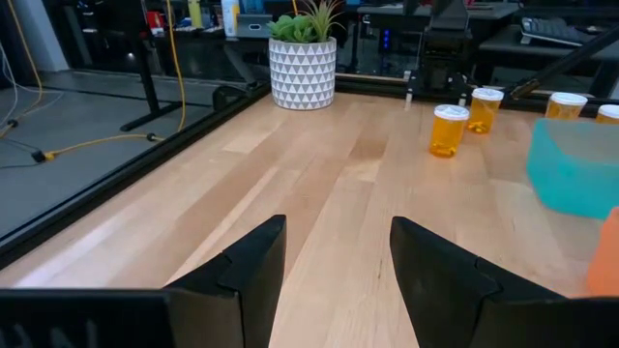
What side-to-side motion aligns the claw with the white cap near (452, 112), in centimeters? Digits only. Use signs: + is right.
18.4

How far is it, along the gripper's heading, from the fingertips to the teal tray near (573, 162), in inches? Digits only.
8.1

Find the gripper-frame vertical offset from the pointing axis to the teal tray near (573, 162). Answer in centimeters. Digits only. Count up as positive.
-3.8

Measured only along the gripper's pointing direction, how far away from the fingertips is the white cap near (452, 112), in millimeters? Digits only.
346

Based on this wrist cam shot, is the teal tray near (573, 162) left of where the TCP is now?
no

